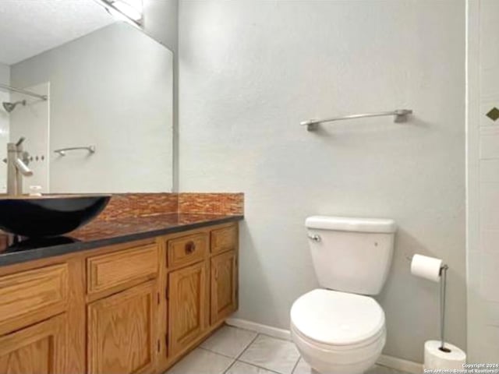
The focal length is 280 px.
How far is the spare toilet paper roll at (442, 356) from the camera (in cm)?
119.0
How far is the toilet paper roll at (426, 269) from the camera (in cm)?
126.8
